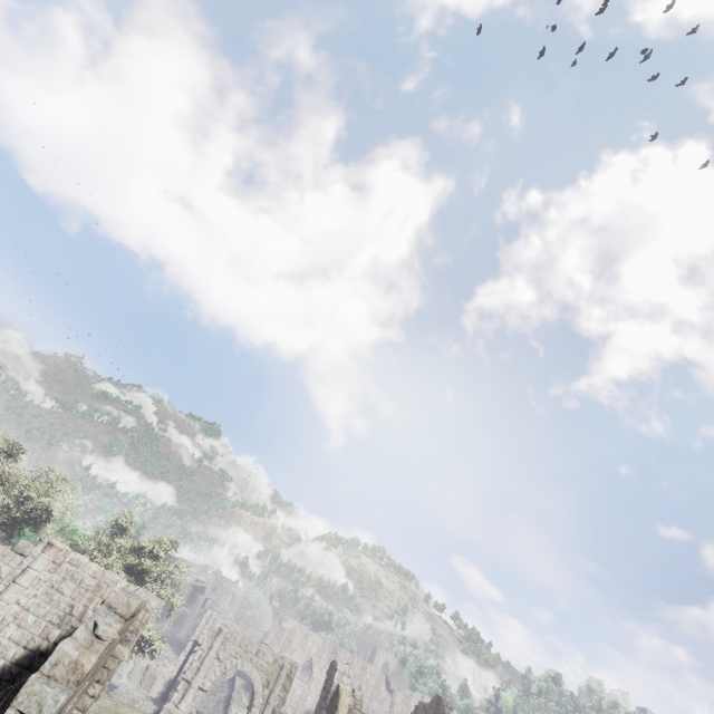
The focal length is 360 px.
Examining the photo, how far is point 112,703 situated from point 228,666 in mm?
7287

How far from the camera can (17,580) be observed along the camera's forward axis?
14891 mm

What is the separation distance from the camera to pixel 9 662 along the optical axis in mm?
14039

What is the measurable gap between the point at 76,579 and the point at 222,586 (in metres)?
58.0

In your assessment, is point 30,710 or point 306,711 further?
point 306,711

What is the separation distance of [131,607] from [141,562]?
53.6ft

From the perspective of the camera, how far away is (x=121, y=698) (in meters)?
24.9

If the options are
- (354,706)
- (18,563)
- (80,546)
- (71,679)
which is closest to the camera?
(71,679)

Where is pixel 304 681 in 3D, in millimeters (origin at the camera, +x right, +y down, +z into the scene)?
(-10474, 64058, 70562)

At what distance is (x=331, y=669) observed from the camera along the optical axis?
72.4 ft

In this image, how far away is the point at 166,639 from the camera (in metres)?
54.1

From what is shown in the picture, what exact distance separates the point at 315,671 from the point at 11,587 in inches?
2113

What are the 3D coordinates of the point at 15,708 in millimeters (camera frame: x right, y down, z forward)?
(-5814, 5985, 6070)

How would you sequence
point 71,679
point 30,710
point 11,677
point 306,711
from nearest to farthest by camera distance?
1. point 30,710
2. point 71,679
3. point 11,677
4. point 306,711

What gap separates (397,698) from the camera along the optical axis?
175 ft

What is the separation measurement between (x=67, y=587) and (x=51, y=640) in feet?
6.12

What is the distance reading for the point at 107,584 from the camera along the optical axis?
53.4 ft

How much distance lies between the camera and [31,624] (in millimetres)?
14773

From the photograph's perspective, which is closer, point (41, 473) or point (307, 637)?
point (41, 473)

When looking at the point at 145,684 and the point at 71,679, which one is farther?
the point at 145,684

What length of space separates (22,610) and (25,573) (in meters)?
1.43

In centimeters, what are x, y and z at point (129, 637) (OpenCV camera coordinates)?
(-760, 939, 1195)

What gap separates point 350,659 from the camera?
5478cm
